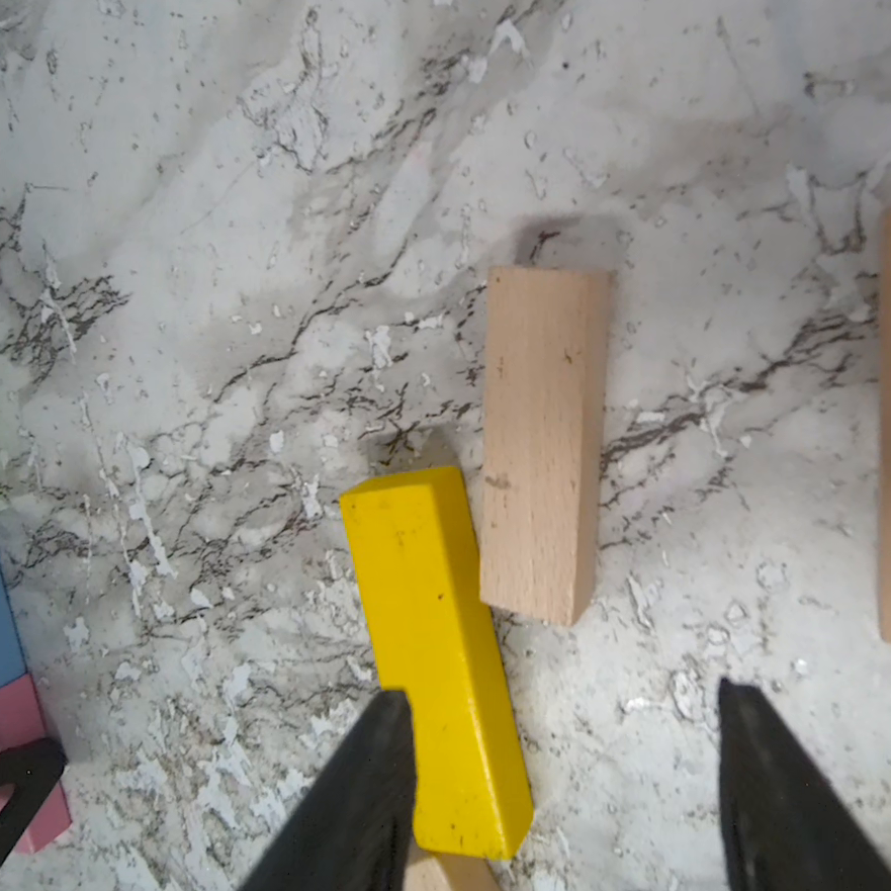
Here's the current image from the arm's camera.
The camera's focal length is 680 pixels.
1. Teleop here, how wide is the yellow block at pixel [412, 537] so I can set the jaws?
3.2 cm
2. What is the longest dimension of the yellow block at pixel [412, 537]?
9.2 cm
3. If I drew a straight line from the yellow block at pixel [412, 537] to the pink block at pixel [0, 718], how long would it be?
21.6 cm
